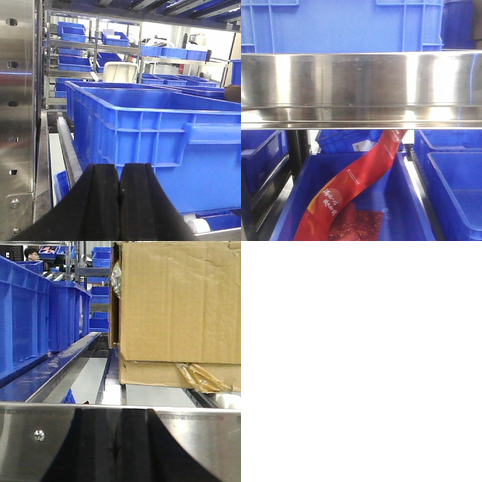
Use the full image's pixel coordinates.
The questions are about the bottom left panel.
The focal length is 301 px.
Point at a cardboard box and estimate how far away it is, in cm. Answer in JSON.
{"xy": [212, 310], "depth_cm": 38.5}
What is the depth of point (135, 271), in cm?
39.5
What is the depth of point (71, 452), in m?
0.085
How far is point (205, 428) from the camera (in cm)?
25.8
